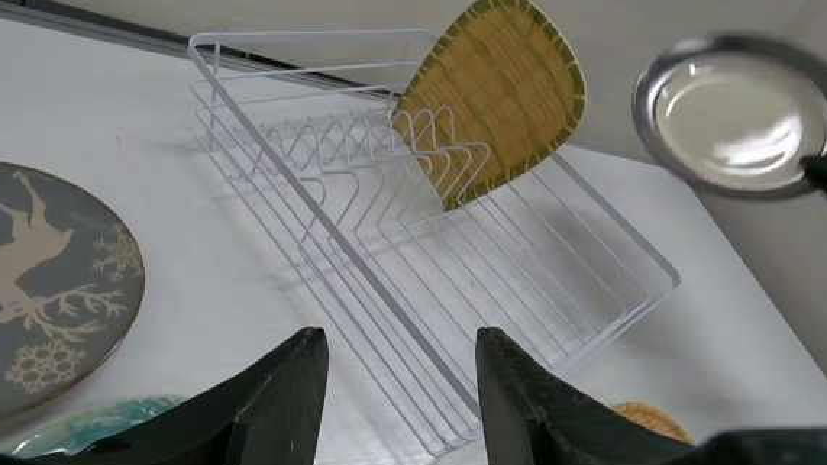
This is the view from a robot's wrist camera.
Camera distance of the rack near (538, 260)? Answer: 26.2 inches
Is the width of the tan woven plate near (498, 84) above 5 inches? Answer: Yes
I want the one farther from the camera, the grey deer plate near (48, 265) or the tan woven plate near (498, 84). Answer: The tan woven plate
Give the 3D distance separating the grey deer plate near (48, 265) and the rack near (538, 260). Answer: 19.0 inches
